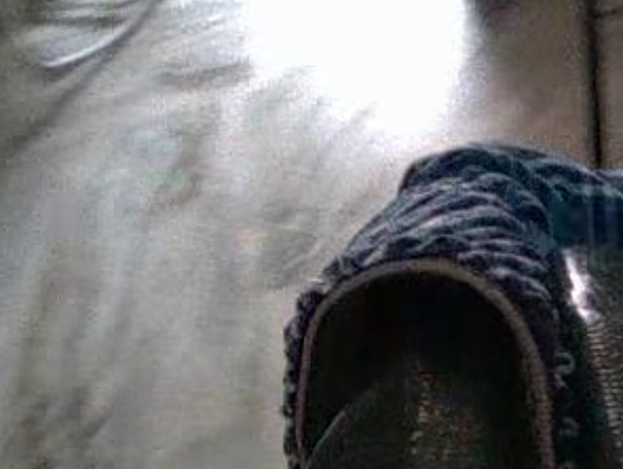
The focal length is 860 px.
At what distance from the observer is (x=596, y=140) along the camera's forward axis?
0.749 m

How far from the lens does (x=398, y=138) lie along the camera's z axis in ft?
3.803

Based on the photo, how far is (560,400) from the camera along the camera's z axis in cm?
6.4

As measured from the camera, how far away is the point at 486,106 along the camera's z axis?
116.0 cm

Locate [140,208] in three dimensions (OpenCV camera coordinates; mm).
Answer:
(-219, -34, 1179)

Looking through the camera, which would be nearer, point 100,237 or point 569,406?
point 569,406

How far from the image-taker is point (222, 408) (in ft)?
2.976

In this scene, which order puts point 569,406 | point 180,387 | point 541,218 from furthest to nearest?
point 180,387 > point 541,218 > point 569,406

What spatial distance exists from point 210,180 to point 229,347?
30.0 cm

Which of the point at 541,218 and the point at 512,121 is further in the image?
the point at 512,121

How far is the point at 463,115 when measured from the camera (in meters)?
1.160

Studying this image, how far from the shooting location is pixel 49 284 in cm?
111.1

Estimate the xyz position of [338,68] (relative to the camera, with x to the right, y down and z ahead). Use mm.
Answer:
(44, -252, 1315)

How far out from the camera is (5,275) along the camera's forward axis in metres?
1.143

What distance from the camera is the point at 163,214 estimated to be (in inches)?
45.49

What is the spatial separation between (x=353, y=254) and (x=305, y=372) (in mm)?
11

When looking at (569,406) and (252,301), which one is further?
(252,301)

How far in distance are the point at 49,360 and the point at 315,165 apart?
0.399 metres

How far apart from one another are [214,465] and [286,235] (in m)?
0.312

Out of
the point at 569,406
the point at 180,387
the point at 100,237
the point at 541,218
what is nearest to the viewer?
the point at 569,406

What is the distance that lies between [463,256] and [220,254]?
1.012m

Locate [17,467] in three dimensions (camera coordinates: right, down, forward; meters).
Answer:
(-0.291, 0.235, 0.923)

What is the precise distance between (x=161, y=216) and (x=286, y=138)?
20.2 centimetres
